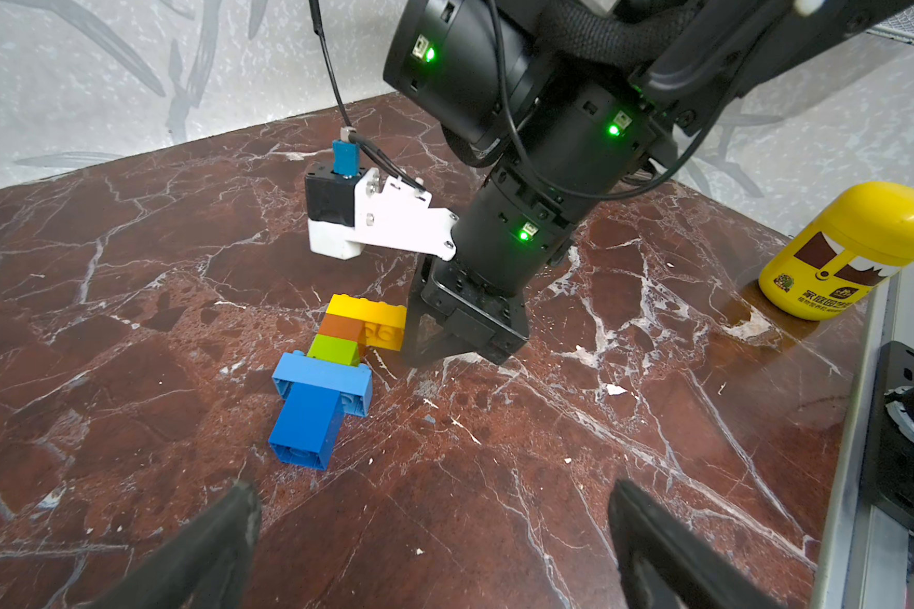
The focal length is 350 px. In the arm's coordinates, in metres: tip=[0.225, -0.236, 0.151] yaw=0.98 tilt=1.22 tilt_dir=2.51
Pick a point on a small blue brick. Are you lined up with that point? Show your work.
Small blue brick: at (298, 369)
Spot straight below the gripper: (408, 578)
Offset right in the image ≈ -0.082 m
Offset up in the image ≈ 0.104 m
Image right, in the arm's axes = (cos(yaw), sin(yaw)) = (cos(0.98), sin(0.98)) = (0.557, 0.830)
Image up, in the arm's axes = (-sin(yaw), cos(yaw)) = (-0.830, 0.557)
Move = offset right × image right + offset up × image up = -0.082 × (0.557, 0.830) + 0.104 × (-0.830, 0.557) = (-0.132, -0.010) m
New position = tip + move = (0.225, -0.236) + (-0.132, -0.010) = (0.093, -0.246) m
Distance to move = √((-0.132)² + (-0.010)²) = 0.132 m
Lined up (within 0.02 m)? 0.132 ≥ 0.02, so no
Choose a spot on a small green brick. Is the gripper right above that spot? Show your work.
Small green brick: at (336, 349)
Spot straight below the gripper: (408, 578)
Offset right in the image ≈ -0.059 m
Offset up in the image ≈ 0.122 m
Image right, in the arm's axes = (cos(yaw), sin(yaw)) = (cos(0.98), sin(0.98)) = (0.557, 0.830)
Image up, in the arm's axes = (-sin(yaw), cos(yaw)) = (-0.830, 0.557)
Move = offset right × image right + offset up × image up = -0.059 × (0.557, 0.830) + 0.122 × (-0.830, 0.557) = (-0.134, 0.019) m
New position = tip + move = (0.225, -0.236) + (-0.134, 0.019) = (0.091, -0.217) m
Distance to move = √((-0.134)² + 0.019²) = 0.135 m
Lined up (within 0.02 m)? 0.135 ≥ 0.02, so no
